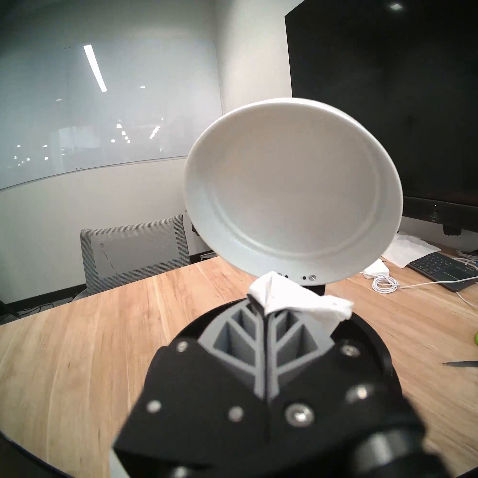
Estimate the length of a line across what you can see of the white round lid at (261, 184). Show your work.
Physical size ≈ 16.4 cm
Endpoints: (184, 169), (402, 211)
Apparent size = √((402 - 184)² + (211 - 169)²) = 222 px
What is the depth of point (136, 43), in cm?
189.4
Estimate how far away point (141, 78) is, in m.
2.015
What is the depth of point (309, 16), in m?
0.963
